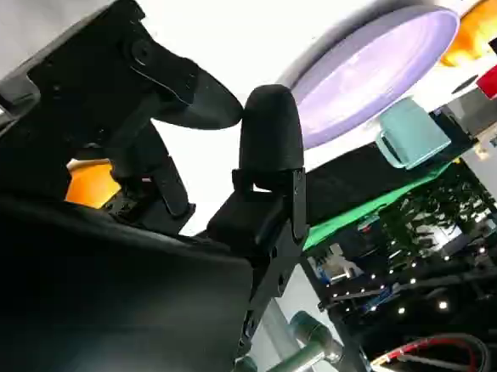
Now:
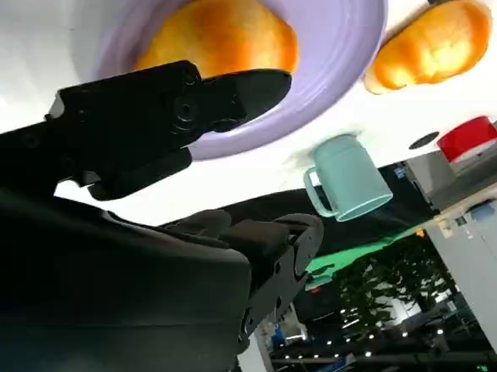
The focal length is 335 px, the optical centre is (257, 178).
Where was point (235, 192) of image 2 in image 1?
[317, 159]
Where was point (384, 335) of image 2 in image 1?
[426, 262]
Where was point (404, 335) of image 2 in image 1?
[447, 258]
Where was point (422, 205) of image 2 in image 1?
[461, 137]
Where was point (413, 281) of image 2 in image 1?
[451, 206]
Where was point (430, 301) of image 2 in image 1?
[470, 222]
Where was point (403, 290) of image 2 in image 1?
[442, 216]
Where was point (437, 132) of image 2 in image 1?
[476, 75]
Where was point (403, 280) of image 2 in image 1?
[440, 207]
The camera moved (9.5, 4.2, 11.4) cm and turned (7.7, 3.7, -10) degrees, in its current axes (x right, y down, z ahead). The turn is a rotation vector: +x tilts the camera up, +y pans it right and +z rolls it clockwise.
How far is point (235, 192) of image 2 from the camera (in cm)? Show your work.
In image 1: (317, 159)
Lens distortion: small
With the camera's turn undone = (317, 159) rotated by (-7.7, -3.7, 10) degrees = (294, 213)
Disparity in x = 294 − 235 = 59 px
Pixels from centre = 294 − 257 = 37 px
Depth = (focal length × move right − pixels from centre × move ahead) / disparity = (335 × 9.5 − 37 × 11.4) / 59 = (3182.5 − 421.8) / 59 = 2760.7 / 59 = 46.8 cm
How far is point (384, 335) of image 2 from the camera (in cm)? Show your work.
In image 1: (426, 262)
Lens distortion: small
With the camera's turn undone = (426, 262) rotated by (-7.7, -3.7, 10) degrees = (386, 336)
Disparity in x = 386 − 384 = 2 px, too small to triangulate
Depth by eye ≈ 468.0 cm
